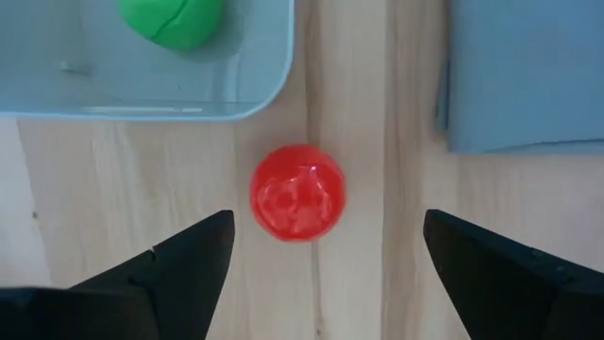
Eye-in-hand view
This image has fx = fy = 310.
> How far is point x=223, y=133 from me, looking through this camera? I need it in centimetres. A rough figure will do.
19cm
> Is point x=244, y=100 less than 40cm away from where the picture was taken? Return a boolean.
True
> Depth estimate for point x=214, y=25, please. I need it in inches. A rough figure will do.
6in
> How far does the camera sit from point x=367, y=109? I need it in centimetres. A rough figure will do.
19cm
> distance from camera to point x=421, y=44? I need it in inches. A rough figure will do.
7in
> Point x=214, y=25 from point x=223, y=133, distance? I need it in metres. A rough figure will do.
0.06m
